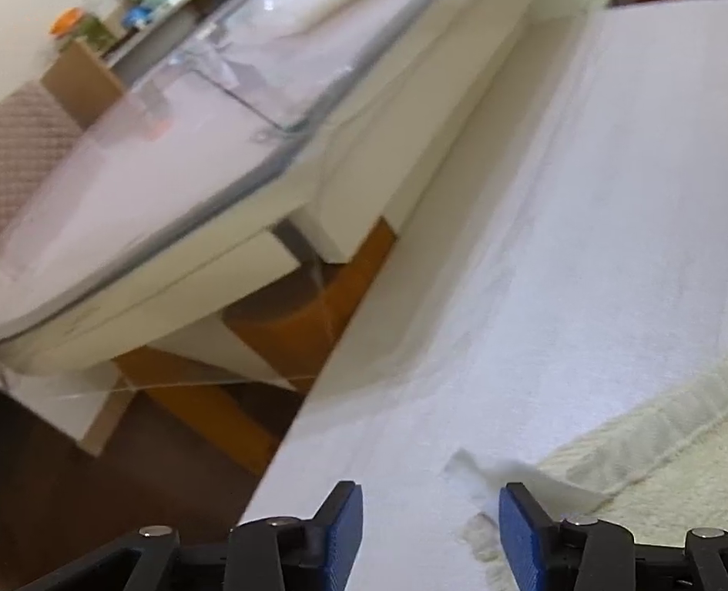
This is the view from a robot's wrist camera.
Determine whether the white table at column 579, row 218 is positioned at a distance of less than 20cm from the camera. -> no
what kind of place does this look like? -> indoors, a room with tables
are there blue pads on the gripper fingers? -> yes, there are
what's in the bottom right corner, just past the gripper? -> a cream-colored towel or cloth
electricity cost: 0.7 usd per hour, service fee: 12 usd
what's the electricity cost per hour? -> 0.7 usd
